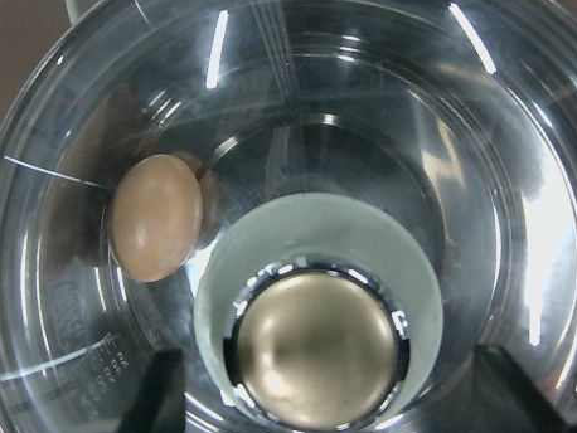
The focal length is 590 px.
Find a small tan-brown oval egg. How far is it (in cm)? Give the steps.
Location: (155, 222)
Edge pixels: (147, 281), (163, 155)
Span in pixels = sqrt((163 - 147)^2 + (281 - 155)^2) = 127 px
True span ≈ 5.7 cm
Depth = focal length * true span / span in pixels = 590 * 5.7 / 127 = 26.5 cm
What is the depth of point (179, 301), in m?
0.279
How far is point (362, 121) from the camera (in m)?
0.276
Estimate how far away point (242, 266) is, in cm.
16.0
